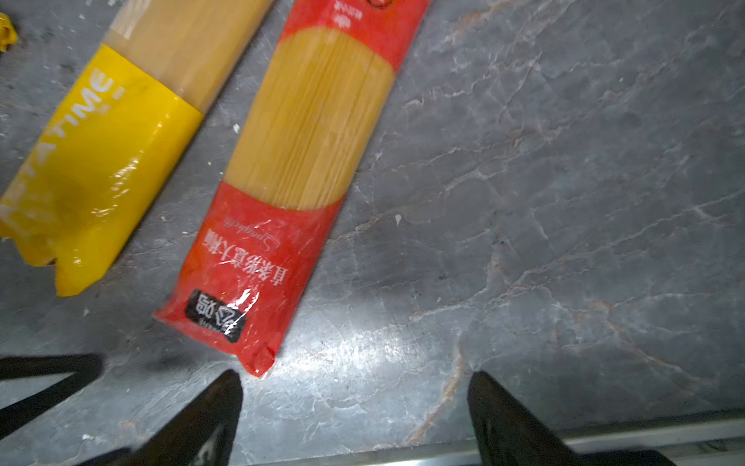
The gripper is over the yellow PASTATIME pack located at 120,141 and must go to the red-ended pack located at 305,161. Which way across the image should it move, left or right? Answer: Right
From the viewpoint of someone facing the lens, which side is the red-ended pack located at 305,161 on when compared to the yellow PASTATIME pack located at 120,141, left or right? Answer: Left
